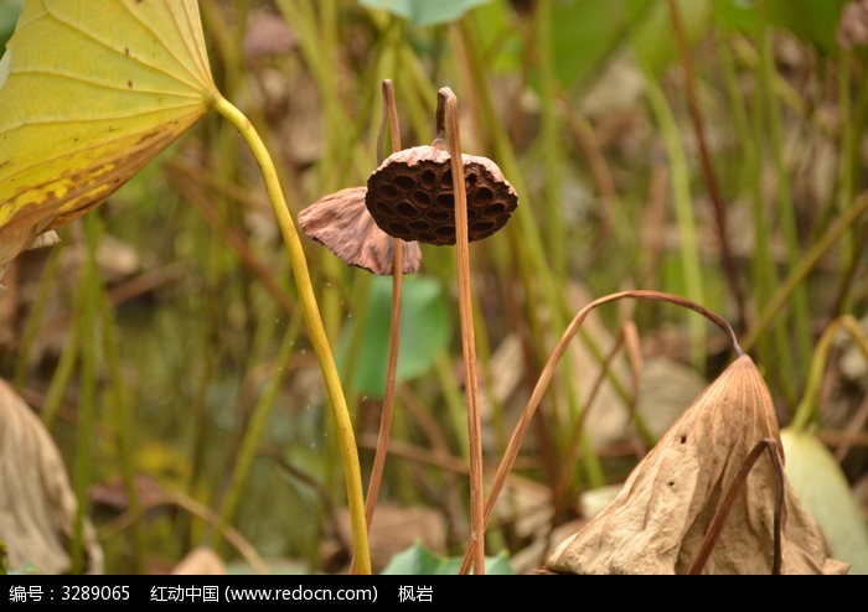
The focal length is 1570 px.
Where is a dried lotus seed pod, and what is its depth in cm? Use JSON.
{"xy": [432, 196], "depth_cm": 97.0}
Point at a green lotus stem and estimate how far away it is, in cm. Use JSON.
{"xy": [314, 328], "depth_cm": 99.2}
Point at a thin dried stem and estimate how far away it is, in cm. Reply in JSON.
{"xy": [394, 325], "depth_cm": 106.9}
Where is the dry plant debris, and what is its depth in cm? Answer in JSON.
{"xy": [698, 497], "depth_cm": 101.6}
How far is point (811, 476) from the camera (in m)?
1.410
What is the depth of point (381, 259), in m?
1.030
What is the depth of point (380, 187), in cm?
94.1
